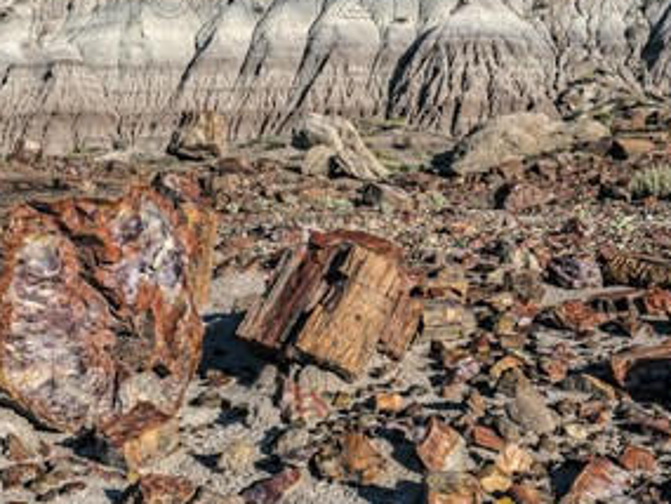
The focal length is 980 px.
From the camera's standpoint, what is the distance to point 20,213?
620 centimetres

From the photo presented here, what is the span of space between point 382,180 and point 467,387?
540 inches

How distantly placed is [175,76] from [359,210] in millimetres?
31033

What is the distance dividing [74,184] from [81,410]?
1.52m

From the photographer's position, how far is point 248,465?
618 centimetres

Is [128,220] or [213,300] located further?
[213,300]

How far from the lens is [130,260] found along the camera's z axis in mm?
6668

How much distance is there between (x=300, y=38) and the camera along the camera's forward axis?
141 ft

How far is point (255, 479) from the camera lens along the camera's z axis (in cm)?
603

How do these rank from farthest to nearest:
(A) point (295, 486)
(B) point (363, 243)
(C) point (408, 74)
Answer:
(C) point (408, 74), (B) point (363, 243), (A) point (295, 486)

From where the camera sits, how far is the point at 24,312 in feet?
20.7

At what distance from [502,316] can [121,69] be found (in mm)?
38615

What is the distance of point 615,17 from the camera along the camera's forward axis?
1627 inches

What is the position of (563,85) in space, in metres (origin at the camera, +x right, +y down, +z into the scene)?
(8.94, -6.54, 38.56)

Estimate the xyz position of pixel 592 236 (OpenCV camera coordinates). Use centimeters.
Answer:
(307, -19, 1194)

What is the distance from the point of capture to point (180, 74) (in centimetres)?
4361

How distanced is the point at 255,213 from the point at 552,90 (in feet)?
84.8

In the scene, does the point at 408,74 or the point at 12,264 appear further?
the point at 408,74

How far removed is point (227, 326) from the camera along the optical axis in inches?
328

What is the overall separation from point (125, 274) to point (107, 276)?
0.44ft

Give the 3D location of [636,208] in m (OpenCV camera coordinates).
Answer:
(4.39, -0.65, 14.52)

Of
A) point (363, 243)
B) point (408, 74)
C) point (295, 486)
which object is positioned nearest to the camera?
point (295, 486)
